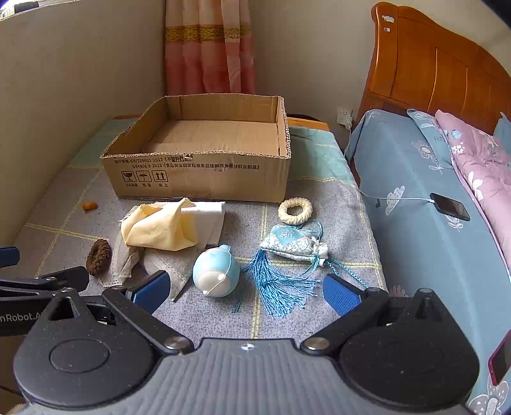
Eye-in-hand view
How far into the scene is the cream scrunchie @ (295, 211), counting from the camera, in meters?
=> 0.321 m
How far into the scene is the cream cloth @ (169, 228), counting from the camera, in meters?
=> 0.220 m
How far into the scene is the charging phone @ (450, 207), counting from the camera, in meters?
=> 0.509 m
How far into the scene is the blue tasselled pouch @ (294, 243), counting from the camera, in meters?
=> 0.256 m
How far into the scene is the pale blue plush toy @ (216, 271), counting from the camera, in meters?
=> 0.207 m
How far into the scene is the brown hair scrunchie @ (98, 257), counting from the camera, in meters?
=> 0.226 m
